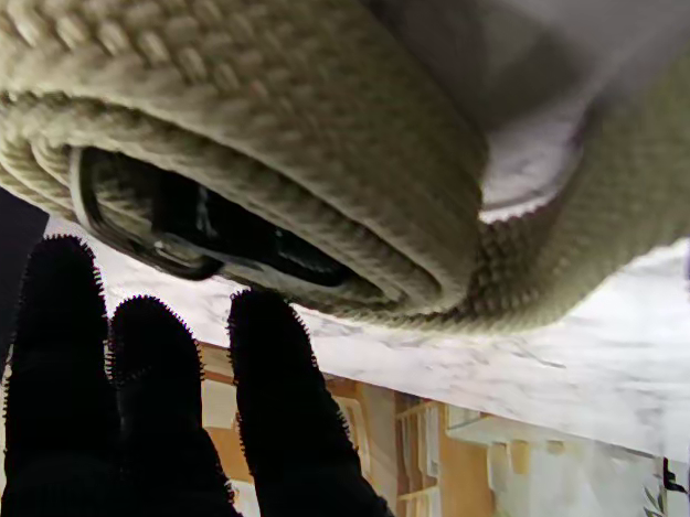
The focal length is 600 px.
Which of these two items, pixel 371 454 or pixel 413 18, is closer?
pixel 413 18

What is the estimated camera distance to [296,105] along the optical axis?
70mm

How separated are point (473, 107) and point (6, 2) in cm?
8.5

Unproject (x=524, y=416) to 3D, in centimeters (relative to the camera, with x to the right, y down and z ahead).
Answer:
(17.2, 15.6, 67.5)

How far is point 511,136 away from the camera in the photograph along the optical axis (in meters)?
0.130

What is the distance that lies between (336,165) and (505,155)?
0.074 m

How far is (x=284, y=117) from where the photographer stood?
68 mm

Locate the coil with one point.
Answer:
[214,89]

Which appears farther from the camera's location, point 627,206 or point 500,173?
point 500,173

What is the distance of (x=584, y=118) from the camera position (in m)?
0.121

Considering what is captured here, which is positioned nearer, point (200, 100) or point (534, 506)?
point (200, 100)

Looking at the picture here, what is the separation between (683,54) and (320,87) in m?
0.055

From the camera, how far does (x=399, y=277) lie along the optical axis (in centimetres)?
9.3

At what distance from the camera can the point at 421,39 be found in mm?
102

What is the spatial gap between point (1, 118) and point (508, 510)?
1.198 meters

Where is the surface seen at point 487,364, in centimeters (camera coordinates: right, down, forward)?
(8.3, 6.4, 40.7)

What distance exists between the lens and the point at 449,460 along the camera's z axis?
1.047 metres

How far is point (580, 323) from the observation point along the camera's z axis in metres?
0.276
